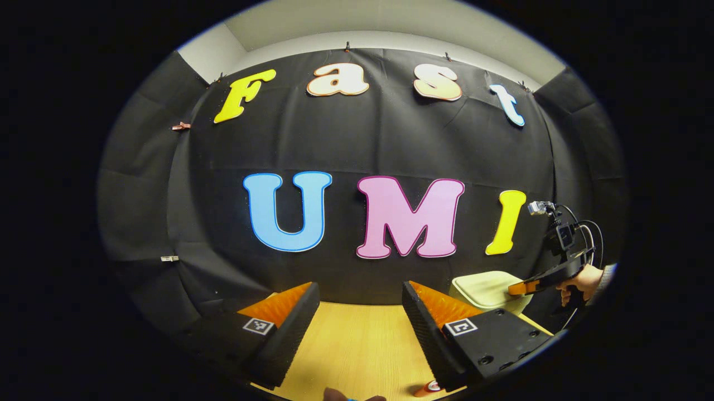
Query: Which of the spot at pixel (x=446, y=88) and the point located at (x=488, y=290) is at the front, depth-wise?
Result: the point located at (x=488, y=290)
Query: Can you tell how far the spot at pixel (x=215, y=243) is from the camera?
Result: roughly 574 millimetres
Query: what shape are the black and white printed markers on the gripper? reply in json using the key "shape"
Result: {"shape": "square"}
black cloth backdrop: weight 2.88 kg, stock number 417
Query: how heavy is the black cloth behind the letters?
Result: it weighs 2.88 kg
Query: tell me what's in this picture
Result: a fisheye view of a wooden table with two black and orange gripper jaws in front, a pale green object held by another gripper on the right, and colorful letters spelling "fast umi" on a black cloth backdrop.
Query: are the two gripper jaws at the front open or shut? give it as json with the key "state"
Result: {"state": "open"}
